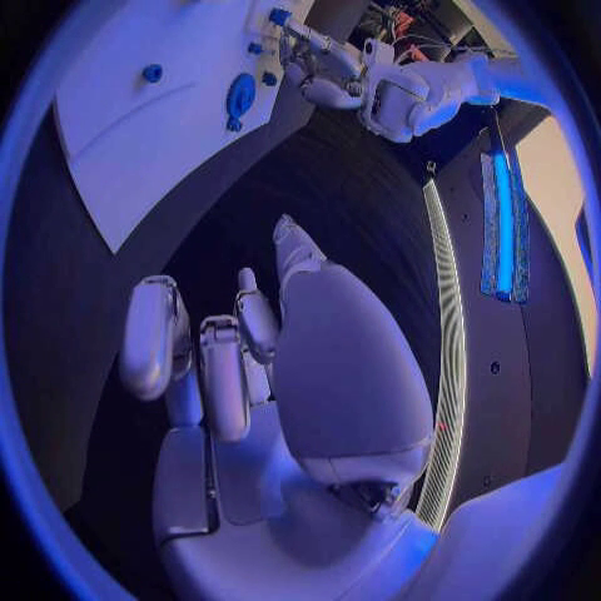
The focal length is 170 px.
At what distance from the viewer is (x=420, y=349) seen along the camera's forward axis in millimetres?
986

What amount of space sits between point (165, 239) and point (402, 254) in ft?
4.777

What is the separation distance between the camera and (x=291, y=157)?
1.013 meters

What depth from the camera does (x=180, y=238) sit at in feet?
0.889

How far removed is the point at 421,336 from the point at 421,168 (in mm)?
2709

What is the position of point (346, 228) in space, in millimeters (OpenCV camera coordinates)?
(309, -363, 994)

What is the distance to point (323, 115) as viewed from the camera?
1486 millimetres

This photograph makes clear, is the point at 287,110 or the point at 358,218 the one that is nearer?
the point at 287,110

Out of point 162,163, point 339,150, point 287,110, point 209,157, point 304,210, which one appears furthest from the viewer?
point 339,150

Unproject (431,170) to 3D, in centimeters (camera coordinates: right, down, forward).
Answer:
(233.0, -180.3, 202.9)

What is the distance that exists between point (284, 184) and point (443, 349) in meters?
1.568

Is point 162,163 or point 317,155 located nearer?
point 162,163

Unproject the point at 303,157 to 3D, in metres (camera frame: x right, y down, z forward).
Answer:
(0.050, -0.843, 1.066)

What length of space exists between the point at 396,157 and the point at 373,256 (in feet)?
6.892

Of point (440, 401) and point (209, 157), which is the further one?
point (440, 401)

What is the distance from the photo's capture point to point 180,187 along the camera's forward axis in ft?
0.645

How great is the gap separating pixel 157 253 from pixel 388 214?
5.187 feet

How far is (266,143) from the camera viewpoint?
38.9 cm

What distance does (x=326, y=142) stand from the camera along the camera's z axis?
1266 mm

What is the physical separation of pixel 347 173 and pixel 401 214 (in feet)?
2.146

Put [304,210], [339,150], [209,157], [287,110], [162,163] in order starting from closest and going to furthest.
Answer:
1. [162,163]
2. [209,157]
3. [287,110]
4. [304,210]
5. [339,150]

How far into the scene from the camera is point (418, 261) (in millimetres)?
1288

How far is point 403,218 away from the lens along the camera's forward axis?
1.389 meters
